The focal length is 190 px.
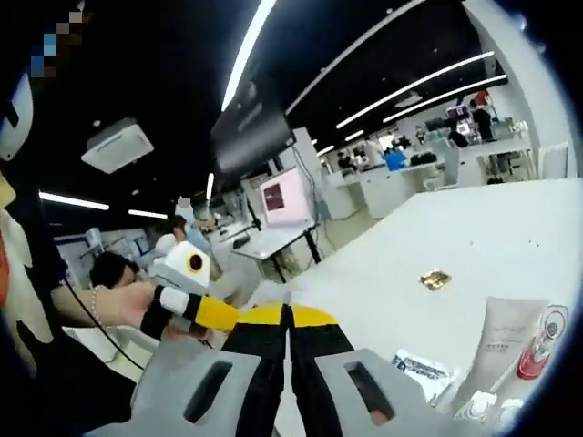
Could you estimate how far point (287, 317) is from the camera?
9.9cm

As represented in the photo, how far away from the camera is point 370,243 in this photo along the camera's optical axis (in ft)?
2.248

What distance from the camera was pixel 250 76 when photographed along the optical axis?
0.580m

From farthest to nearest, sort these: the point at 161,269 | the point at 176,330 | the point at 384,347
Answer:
1. the point at 384,347
2. the point at 161,269
3. the point at 176,330

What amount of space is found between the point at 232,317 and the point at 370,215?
11.632ft

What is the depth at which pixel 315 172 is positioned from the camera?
424.7 centimetres

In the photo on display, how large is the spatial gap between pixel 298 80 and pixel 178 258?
3402 mm

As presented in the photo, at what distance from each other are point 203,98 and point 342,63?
7.358 ft

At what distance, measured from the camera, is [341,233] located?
3.136 metres

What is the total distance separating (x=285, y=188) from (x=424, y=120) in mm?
5074

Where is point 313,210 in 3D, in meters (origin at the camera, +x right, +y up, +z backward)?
(0.106, 0.039, -0.803)

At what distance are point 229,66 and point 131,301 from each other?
8.561 ft

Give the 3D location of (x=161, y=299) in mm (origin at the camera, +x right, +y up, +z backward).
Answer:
(-124, -78, -148)

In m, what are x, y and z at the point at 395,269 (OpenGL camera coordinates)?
(0.291, -0.135, -0.454)

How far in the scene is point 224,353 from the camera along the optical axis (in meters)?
0.056

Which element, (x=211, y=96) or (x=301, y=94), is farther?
(x=301, y=94)

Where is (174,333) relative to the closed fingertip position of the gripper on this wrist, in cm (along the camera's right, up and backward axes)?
(-14.8, -8.1, -4.5)

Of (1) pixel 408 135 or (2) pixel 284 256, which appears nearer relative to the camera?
(2) pixel 284 256

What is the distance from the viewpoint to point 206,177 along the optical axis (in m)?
4.750

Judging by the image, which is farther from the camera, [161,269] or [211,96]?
[211,96]

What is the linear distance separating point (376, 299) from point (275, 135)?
1.893ft

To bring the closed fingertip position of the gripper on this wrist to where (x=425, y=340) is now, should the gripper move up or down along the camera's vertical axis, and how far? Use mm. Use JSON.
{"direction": "down", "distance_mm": 144}

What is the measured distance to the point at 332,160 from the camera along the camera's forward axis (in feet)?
16.707

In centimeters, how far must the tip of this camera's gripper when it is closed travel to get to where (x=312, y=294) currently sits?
43.2

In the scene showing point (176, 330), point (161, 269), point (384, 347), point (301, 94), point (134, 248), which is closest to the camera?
point (176, 330)

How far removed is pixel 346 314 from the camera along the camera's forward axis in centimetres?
38.3

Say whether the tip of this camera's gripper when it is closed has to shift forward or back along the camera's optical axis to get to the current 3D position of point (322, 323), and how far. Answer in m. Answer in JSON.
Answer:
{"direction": "back", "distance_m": 0.045}
